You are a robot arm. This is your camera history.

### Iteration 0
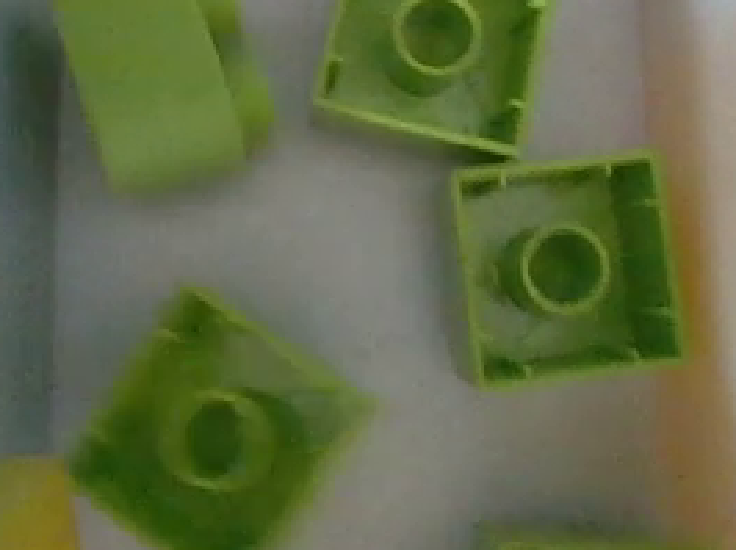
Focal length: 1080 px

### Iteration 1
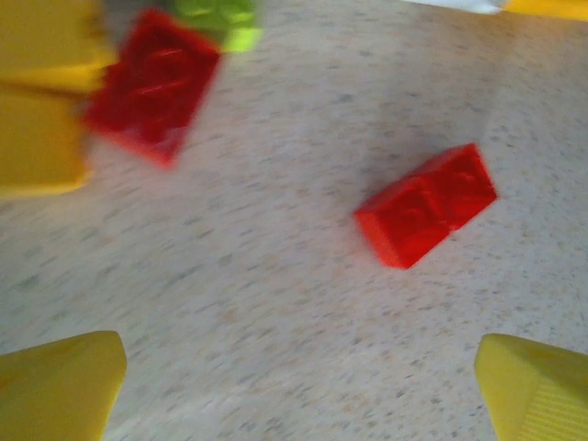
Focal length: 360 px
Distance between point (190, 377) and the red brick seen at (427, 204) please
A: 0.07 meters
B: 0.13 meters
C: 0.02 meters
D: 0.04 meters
B
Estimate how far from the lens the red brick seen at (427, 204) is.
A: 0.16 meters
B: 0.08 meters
A
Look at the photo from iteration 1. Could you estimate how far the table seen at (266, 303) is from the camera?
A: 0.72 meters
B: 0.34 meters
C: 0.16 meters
C
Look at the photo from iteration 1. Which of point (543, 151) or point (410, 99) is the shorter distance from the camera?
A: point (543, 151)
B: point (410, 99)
B
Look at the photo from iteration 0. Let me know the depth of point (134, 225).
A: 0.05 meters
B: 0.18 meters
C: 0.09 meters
B
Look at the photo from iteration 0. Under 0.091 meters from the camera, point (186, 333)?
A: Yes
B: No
B
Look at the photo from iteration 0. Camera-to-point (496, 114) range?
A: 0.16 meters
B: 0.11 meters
A
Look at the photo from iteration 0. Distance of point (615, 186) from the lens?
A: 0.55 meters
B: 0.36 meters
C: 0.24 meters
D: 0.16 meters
D
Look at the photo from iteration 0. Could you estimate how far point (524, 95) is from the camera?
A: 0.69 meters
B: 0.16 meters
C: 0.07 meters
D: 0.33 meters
B
